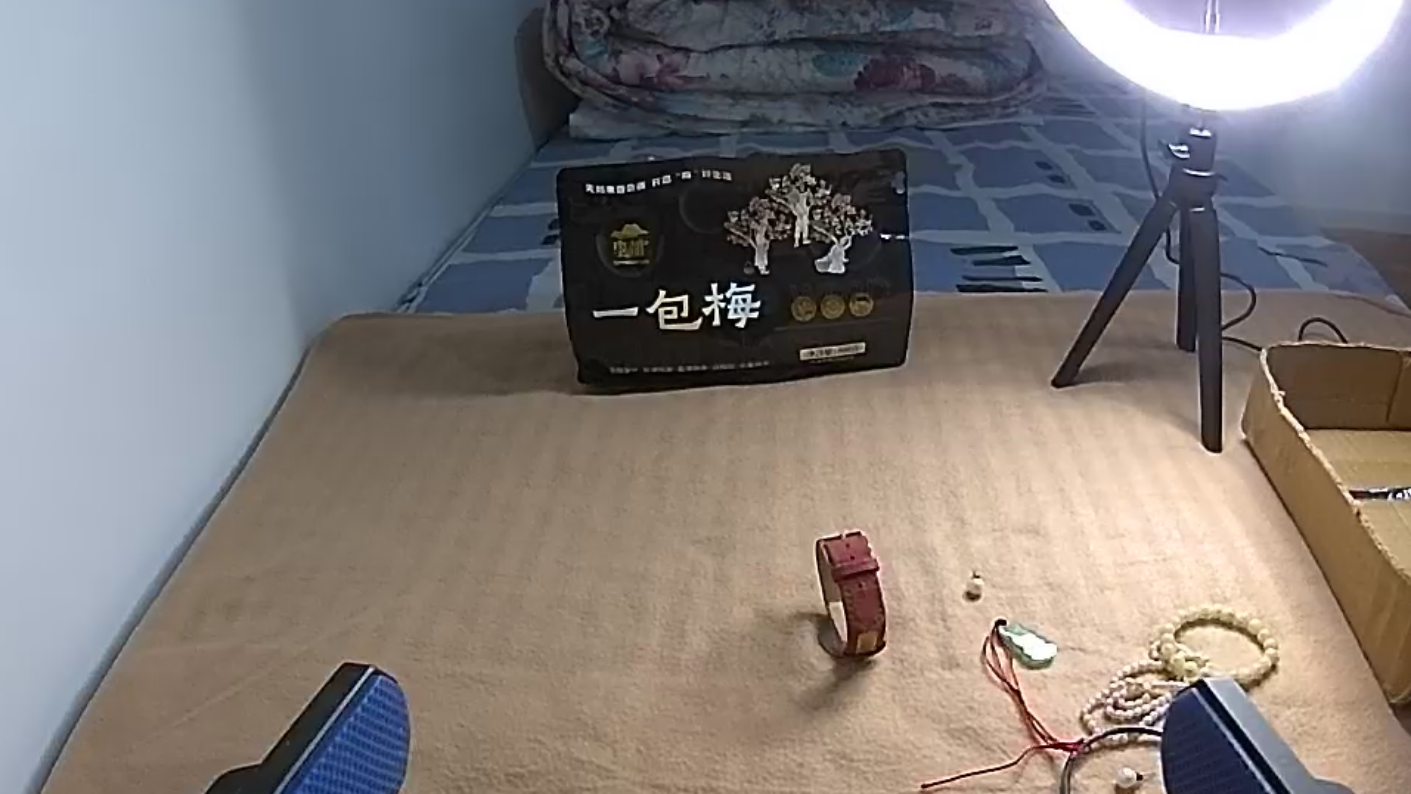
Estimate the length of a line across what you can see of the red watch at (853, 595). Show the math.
Real span ≈ 5.8 cm
Edges: (841, 535), (866, 658)
Apparent span = √((866 - 841)² + (658 - 535)²) = 126 px
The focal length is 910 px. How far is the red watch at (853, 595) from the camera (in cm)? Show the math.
Distance = focal length · real span / apparent span = 910 · 5.8 / 126 = 41.9 cm
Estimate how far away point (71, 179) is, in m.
0.380
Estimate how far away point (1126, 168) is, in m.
1.108
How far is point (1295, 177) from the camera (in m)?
1.769
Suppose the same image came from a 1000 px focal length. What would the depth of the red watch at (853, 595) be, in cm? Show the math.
Distance = focal length · real span / apparent span = 1000 · 5.8 / 126 = 46.0 cm
